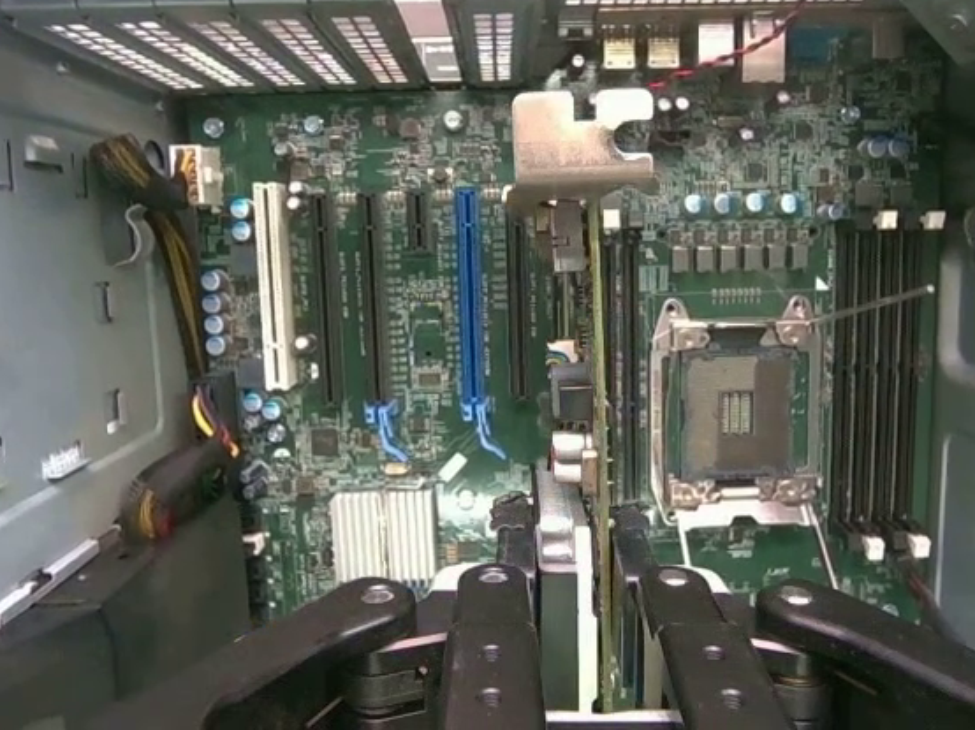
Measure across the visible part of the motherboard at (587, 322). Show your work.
Actual span ≈ 31.7 cm
Edges: (206, 325), (932, 321)
Span in the image = sqrt((932 - 206)^2 + (325 - 321)^2) = 726 px
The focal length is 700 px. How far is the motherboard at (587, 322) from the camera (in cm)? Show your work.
Distance = focal length * actual span / span in the image = 700 * 31.7 / 726 = 30.6 cm
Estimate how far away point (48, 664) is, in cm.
17.9
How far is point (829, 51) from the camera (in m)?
0.29
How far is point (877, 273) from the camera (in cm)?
30.3
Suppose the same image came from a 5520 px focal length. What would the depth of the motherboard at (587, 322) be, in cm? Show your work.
Distance = focal length * actual span / span in the image = 5520 * 31.7 / 726 = 241.0 cm
